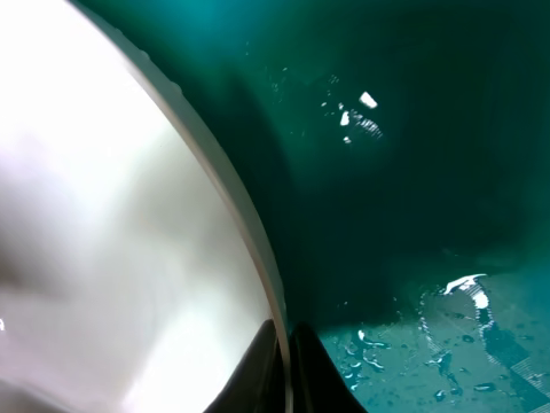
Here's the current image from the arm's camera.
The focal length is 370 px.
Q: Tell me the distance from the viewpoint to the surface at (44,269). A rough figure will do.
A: 11 centimeters
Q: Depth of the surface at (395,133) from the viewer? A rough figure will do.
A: 7 centimeters
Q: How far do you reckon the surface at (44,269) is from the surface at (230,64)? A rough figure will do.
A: 8 centimeters
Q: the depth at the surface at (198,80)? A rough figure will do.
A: 8 centimeters
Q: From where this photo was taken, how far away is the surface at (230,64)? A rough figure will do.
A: 8 centimeters
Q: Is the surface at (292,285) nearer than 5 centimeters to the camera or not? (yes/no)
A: No
